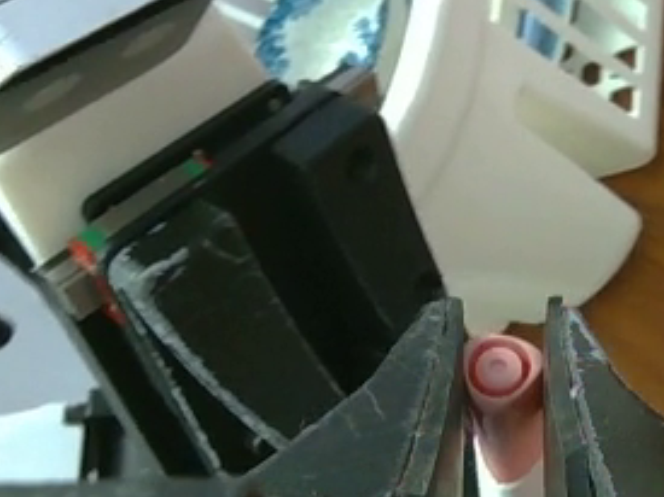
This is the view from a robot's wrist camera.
(1) Tell me if the point at <346, 153> is farther away than the point at <423, 109>. Yes or no?
Solution: No
(2) Depth order question: does the point at <389, 483> come after the point at <97, 249> going away from the camera? Yes or no?
Solution: No
(3) In the actual world, the point at <389, 483> is how far from the point at <32, 189>? [cm] A rough figure will do. Don't use digits.
Solution: Twelve centimetres
(4) which one is more distant the point at <633, 360> or the point at <303, 244>
Solution: The point at <633, 360>
(5) Estimate the camera's range to the point at <32, 189>. [cm] A rough figure will do. Don't use digits.
Solution: Eighteen centimetres
(6) how far the point at <423, 109> from the point at <346, 153>
[cm] A rough figure will do. Don't use digits.
Solution: Twelve centimetres
(7) Quick check: how far is the point at <97, 249> from the point at <303, 244>? [cm] A rough figure will do. Don't use digits.
Solution: Four centimetres
